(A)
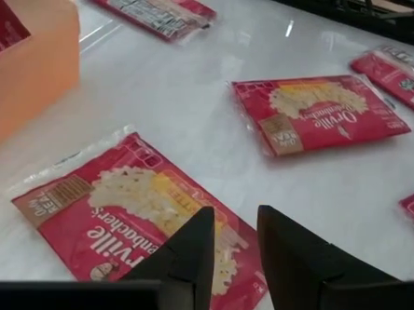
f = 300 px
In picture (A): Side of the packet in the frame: right.
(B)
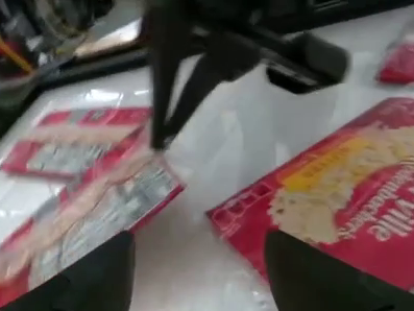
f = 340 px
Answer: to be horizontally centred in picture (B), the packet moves left.
